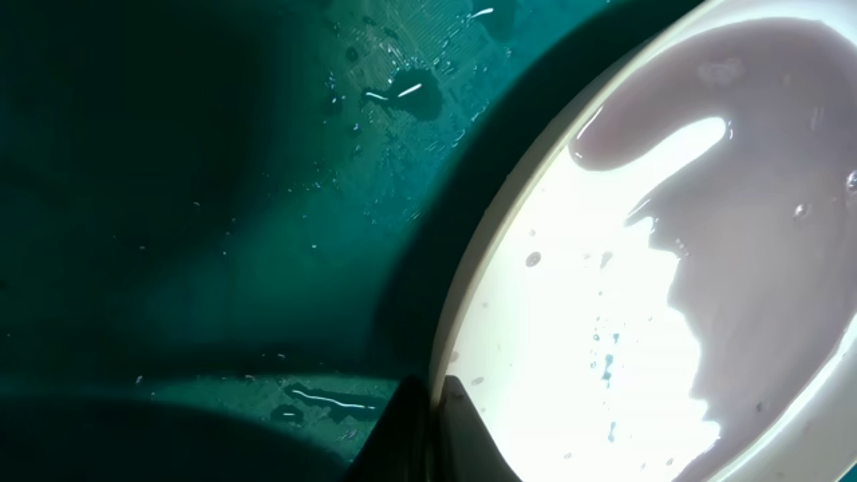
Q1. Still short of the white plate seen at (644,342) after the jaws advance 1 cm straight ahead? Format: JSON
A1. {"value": true}

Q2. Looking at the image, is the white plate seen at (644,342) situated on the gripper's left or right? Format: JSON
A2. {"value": "right"}

